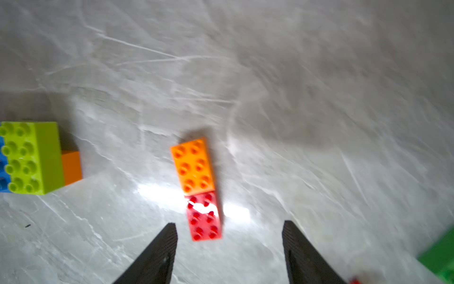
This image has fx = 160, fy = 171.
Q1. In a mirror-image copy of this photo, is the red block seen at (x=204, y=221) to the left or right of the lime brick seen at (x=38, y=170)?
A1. Left.

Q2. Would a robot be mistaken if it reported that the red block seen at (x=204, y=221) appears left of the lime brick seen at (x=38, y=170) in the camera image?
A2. Yes.

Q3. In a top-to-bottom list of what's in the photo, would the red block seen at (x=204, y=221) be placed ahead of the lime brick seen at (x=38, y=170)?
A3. No.

